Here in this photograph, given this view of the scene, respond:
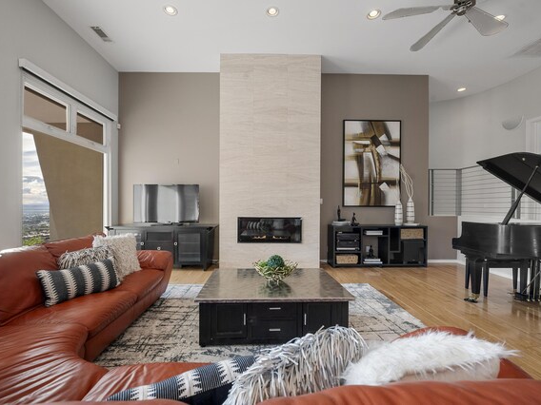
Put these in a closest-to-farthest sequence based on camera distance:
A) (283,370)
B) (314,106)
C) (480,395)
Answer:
(480,395), (283,370), (314,106)

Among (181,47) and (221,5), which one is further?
(181,47)

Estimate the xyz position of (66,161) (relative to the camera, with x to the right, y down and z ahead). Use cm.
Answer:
(-283, -57, 377)

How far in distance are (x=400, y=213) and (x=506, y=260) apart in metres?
1.86

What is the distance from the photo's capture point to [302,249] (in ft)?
15.2

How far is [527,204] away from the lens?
465cm

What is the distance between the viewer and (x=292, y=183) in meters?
4.59

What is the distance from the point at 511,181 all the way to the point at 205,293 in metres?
3.31

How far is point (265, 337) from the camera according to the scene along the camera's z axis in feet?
7.11

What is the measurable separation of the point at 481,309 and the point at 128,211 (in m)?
5.39

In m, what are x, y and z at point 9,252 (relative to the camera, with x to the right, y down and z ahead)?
(-1.87, 0.36, 1.93)

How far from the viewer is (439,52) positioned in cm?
442

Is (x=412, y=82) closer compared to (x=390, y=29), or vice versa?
(x=390, y=29)

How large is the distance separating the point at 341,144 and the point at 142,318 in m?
4.24

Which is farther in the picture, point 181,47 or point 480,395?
point 181,47

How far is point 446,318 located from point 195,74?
17.1ft

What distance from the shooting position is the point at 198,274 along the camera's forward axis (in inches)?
171

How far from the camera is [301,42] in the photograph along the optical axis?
13.7 feet

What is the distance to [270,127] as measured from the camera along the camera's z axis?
455 centimetres

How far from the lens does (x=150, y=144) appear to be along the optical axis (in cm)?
511

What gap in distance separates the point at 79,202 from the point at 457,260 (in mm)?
6663

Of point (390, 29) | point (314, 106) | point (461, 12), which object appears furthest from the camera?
point (314, 106)

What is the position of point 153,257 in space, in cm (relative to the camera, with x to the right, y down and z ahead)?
(-129, 60, 303)
